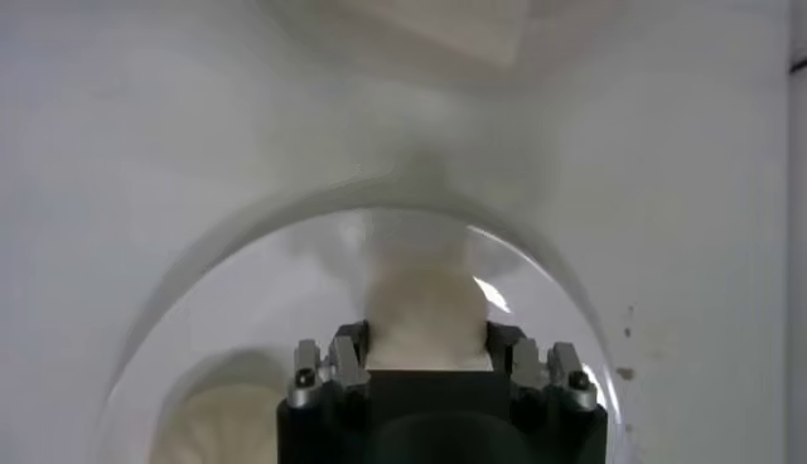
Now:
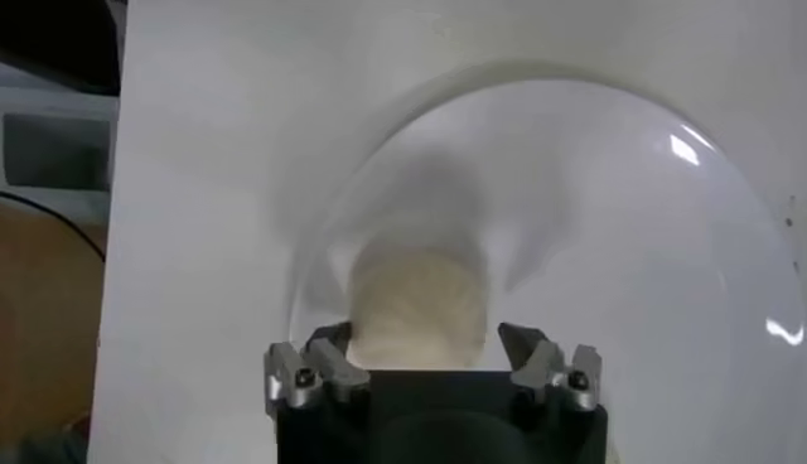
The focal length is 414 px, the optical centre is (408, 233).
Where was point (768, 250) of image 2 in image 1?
[603, 363]
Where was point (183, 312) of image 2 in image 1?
out of view
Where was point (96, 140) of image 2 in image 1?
out of view
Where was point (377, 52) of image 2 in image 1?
[218, 162]
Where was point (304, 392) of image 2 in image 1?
on the gripper
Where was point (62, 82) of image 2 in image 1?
out of view
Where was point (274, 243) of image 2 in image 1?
[92, 364]
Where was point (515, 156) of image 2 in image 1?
[351, 278]
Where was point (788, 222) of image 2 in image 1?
[627, 331]
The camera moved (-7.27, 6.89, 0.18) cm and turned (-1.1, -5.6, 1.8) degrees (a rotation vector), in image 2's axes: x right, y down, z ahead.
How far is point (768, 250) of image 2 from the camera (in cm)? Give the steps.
Match in image 1: (603, 363)
Lens distortion: small
Corrected for the turn = (603, 363) rotated by (1.1, 5.6, -1.8) degrees = (658, 354)
Shift in x = 658 - 768 = -110 px
Pixels from centre = 658 - 408 = 250 px
Depth = (focal length × move right - pixels from centre × move ahead) / shift = (414 × (-7.27) - 250 × 0.18) / (-110) = (-3009.78 - 45) / (-110) = -3054.78 / (-110) = 27.8 cm
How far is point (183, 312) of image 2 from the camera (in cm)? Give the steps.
Match in image 1: out of view, so can't triangulate
Depth ≈ 24.1 cm
